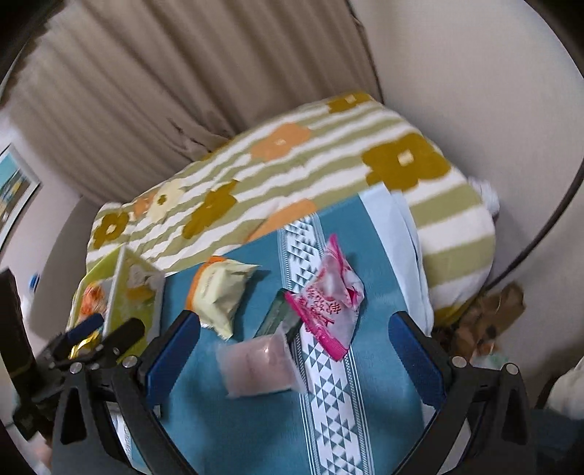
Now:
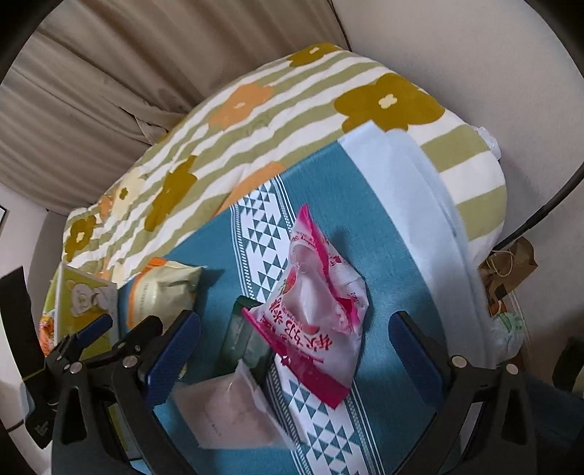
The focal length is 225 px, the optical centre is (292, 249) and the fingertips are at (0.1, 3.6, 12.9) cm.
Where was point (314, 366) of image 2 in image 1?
[326, 332]
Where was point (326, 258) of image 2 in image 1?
[343, 266]
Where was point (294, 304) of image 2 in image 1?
[321, 287]
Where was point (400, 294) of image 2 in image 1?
[386, 296]
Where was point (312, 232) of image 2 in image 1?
[337, 250]
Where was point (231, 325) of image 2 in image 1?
[273, 305]
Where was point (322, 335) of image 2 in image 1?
[336, 303]
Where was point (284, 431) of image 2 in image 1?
[300, 377]
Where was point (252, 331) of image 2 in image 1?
[289, 308]
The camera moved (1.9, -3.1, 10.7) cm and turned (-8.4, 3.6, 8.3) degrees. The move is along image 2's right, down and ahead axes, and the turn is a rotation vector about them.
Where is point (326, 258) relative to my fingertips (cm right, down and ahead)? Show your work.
Same point in image 1: (343, 266)
Lens distortion: small
With the camera's turn undone = (343, 266) rotated by (8.4, -3.6, -8.3) degrees = (328, 227)
Disparity in y = 227 - 258 = -31 px
Pixels from centre = 227 - 249 = -22 px
Depth = (focal length * move down - pixels from centre * move ahead) / disparity = (225 * (-3.1) - (-22) * 10.7) / (-31) = (-697.5 - (-235.4)) / (-31) = -462.1 / (-31) = 14.9 cm
Right of the camera = (x - centre x) * depth / focal length = (326 - 292) * 14.9 / 225 = 2.3 cm
Down from the camera = (y - centre y) * depth / focal length = (258 - 249) * 14.9 / 225 = 0.6 cm
From the fingertips = (right, down, depth) - fingertips = (2.3, 0.6, 14.9) - (0.1, 3.6, 12.9) = (2.2, -3.0, 2.0) cm
If I closed now, would that point be between the fingertips? no
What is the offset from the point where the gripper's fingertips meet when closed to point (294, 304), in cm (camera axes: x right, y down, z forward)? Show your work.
Same point in image 1: (321, 287)
Lens distortion: small
With the camera's turn undone = (321, 287) rotated by (8.4, -3.6, -8.3) degrees = (309, 250)
Disparity in y = 250 - 304 = -54 px
Pixels from centre = 250 - 249 = 1 px
Depth = (focal length * move down - pixels from centre * move ahead) / disparity = (225 * (-3.1) - 1 * 10.7) / (-54) = (-697.5 - 10.7) / (-54) = -708.2 / (-54) = 13.1 cm
Right of the camera = (x - centre x) * depth / focal length = (294 - 292) * 13.1 / 225 = 0.1 cm
Down from the camera = (y - centre y) * depth / focal length = (304 - 249) * 13.1 / 225 = 3.2 cm
From the fingertips = (right, down, depth) - fingertips = (0.1, 3.2, 13.1) - (0.1, 3.6, 12.9) = (0.0, -0.4, 0.2) cm
If I closed now, would that point be between the fingertips? yes
